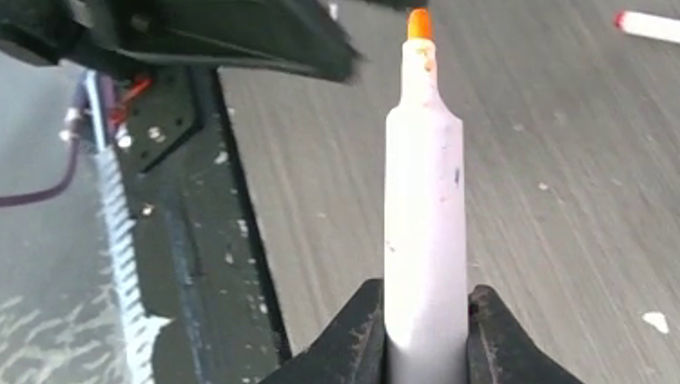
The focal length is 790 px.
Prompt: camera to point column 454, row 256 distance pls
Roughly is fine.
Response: ~5 inches.

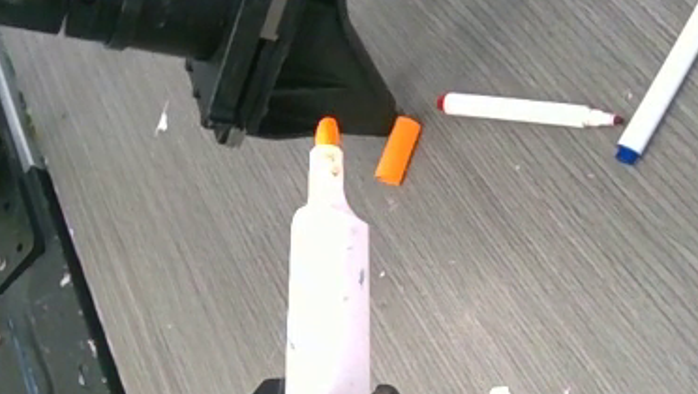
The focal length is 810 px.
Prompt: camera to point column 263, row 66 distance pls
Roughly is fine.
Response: ~13 inches.

